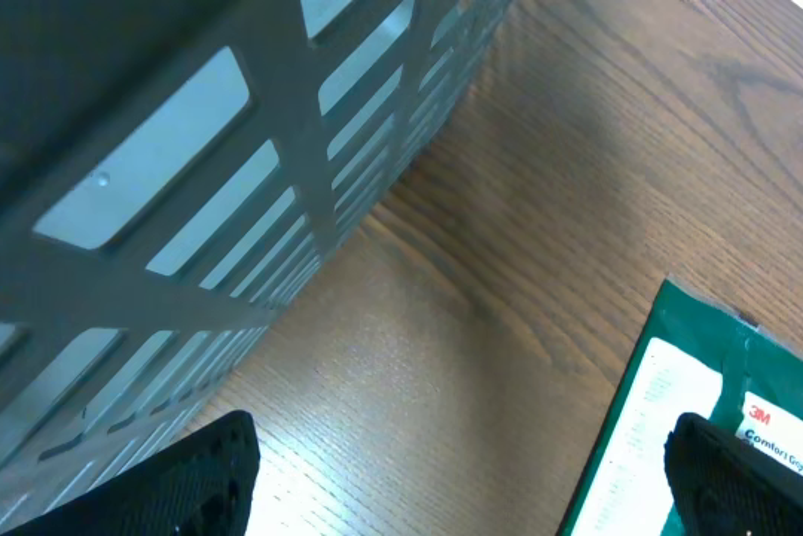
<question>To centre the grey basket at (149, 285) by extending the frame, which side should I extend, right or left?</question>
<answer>left</answer>
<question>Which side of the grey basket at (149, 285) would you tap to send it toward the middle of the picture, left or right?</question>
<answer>left</answer>
